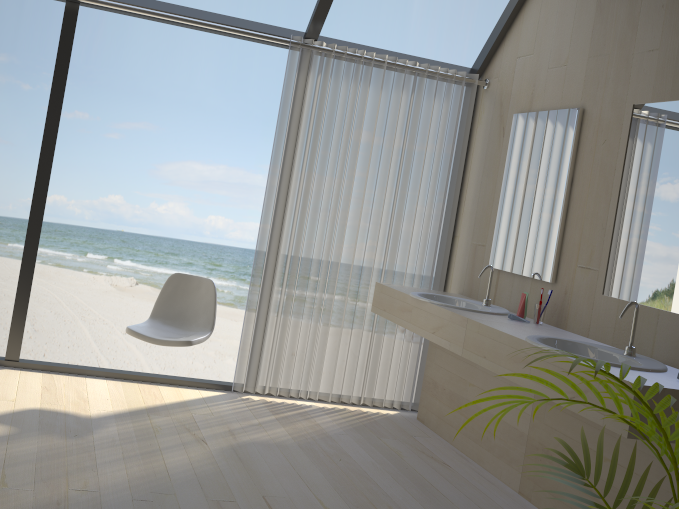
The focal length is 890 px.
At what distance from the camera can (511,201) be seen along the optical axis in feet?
16.1

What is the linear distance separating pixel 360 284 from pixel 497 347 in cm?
163

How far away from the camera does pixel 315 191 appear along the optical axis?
17.0ft

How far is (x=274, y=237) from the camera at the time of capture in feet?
16.8

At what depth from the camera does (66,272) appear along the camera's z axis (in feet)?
48.4

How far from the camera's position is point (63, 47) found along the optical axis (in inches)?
186

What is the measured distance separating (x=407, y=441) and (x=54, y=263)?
438 inches

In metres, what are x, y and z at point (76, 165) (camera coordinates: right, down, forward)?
(-4.43, -1.49, 14.61)

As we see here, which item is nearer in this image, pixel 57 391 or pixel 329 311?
pixel 57 391

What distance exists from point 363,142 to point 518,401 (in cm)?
356

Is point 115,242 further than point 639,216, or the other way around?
point 115,242

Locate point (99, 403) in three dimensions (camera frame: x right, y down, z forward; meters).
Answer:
(-1.21, 0.75, 4.45)

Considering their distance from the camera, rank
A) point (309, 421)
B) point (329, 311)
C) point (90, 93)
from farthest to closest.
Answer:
point (90, 93)
point (329, 311)
point (309, 421)

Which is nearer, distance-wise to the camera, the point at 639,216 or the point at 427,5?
the point at 639,216

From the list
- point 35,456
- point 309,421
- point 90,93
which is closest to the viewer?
point 35,456

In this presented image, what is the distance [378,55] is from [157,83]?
10345 mm

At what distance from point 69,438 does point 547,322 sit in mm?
2319

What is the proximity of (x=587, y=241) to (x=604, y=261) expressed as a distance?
17cm

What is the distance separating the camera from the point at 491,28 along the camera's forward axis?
15.3 m

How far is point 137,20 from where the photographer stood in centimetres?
1465

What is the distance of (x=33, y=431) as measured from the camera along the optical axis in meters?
3.82

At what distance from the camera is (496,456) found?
4491mm

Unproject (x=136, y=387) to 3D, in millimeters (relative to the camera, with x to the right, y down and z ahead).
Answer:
(-1125, 735, 4913)
